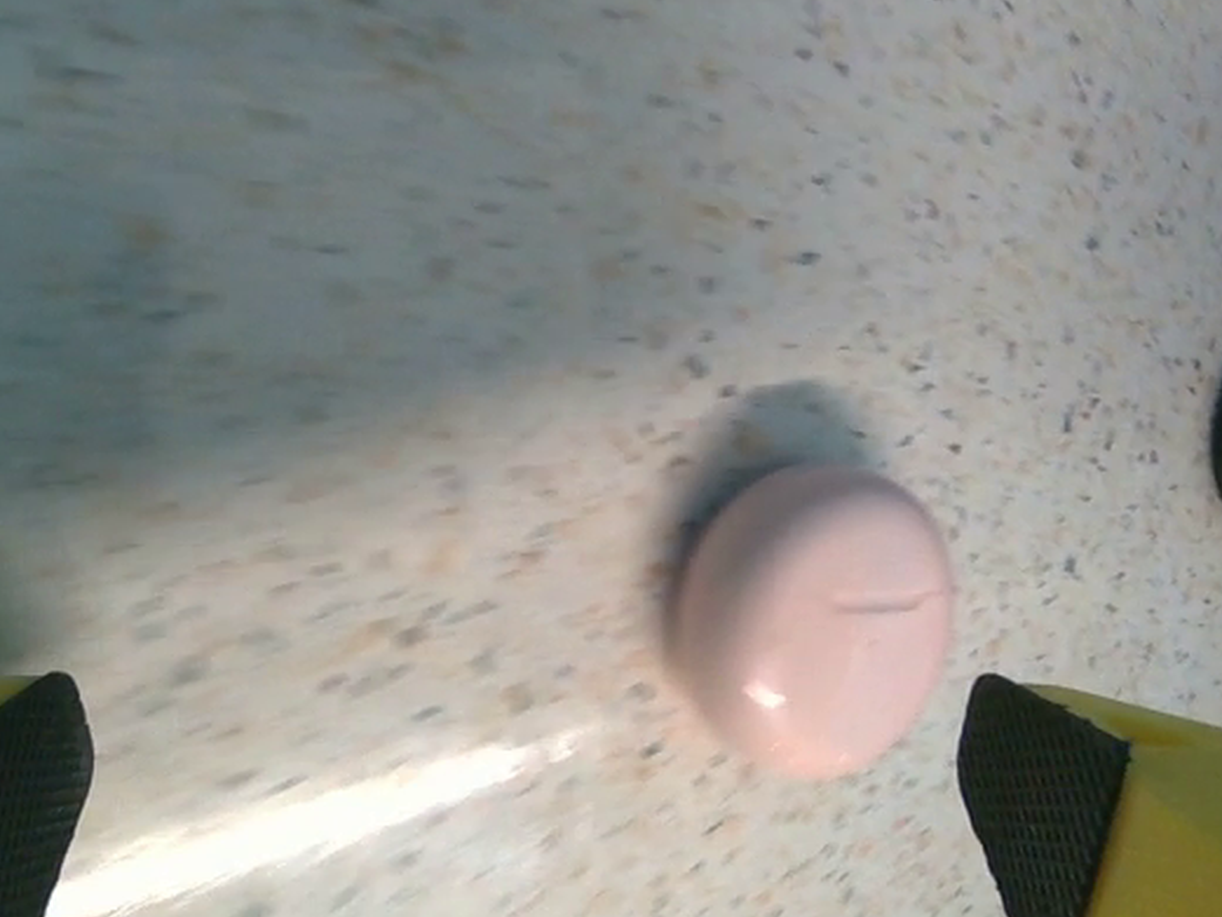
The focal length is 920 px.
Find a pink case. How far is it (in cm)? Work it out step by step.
Location: (810, 617)
Edges: (738, 747), (892, 484)
Span in pixels = √((892 - 738)² + (747 - 484)²) = 305 px
Actual span ≈ 4.7 cm
Depth = focal length · actual span / span in pixels = 920 · 4.7 / 305 = 14.2 cm
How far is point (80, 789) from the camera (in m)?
0.094
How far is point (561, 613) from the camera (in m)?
0.135
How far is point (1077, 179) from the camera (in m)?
0.179
